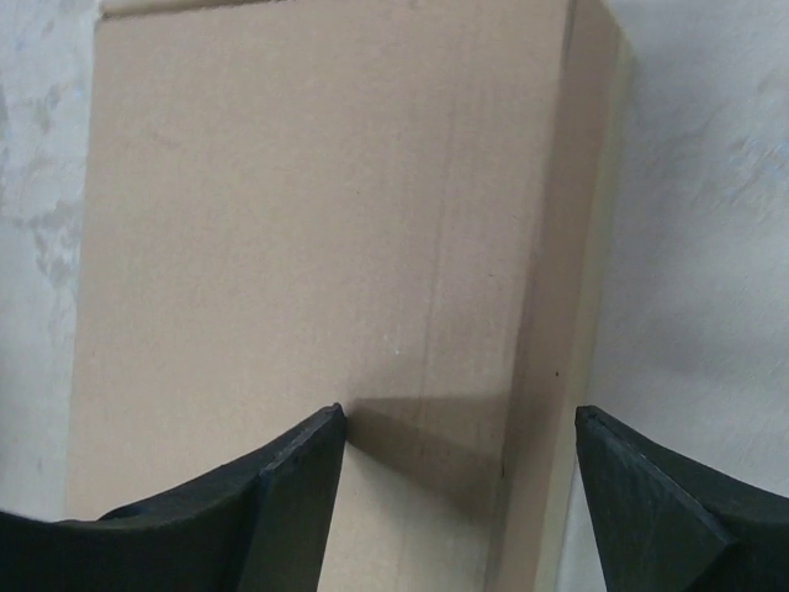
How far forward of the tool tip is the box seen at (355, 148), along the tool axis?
4.6 centimeters
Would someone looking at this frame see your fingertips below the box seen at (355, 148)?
Yes
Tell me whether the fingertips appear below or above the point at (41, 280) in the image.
Below
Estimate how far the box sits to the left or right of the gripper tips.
Left by 2.8 centimeters
